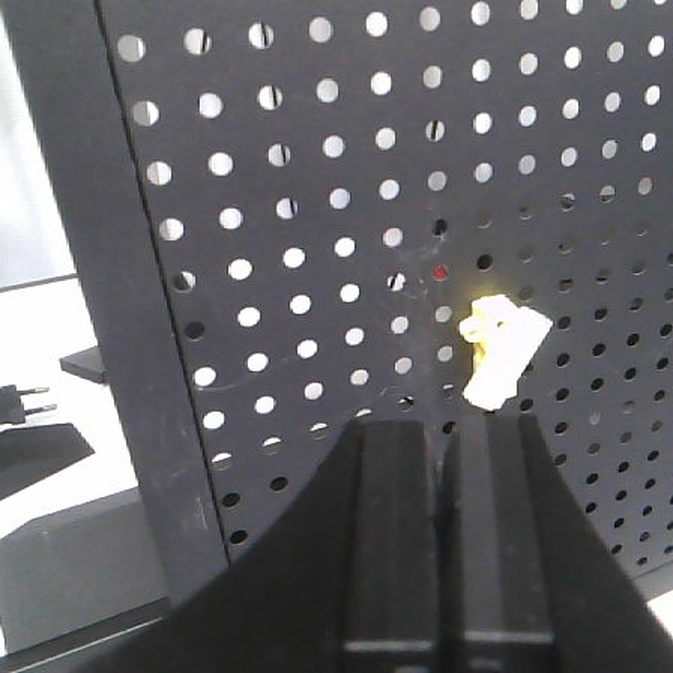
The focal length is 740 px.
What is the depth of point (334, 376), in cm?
24.6
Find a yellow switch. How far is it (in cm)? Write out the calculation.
Position in the image: (502, 346)
Endpoints: (467, 398), (516, 305)
Apparent size = √((516 - 467)² + (398 - 305)²) = 105 px
Real size ≈ 3.6 cm
Distance from the camera = focal length · real size / apparent size = 740 · 3.6 / 105 = 25.4 cm
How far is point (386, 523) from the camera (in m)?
0.083
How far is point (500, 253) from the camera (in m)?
0.252
